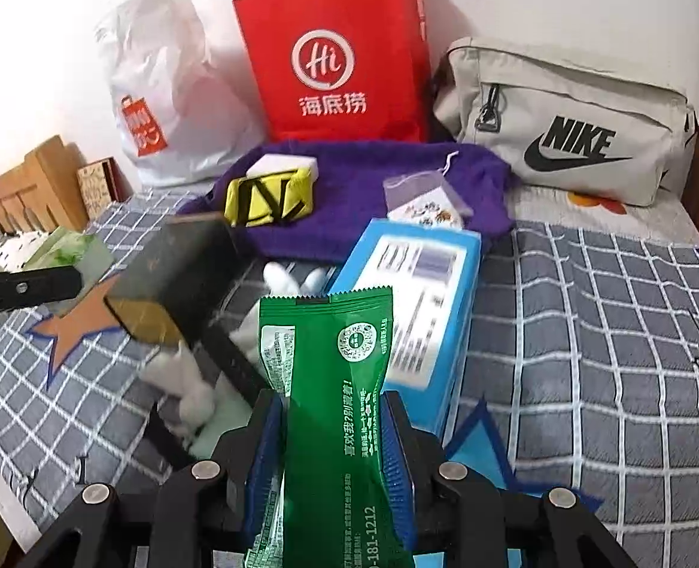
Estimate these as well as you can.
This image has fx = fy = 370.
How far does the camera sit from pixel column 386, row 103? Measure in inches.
17.2 inches
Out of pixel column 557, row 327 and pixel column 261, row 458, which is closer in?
Pixel column 261, row 458
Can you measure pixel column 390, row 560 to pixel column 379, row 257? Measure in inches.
7.8 inches
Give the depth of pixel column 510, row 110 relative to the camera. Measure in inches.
14.9 inches
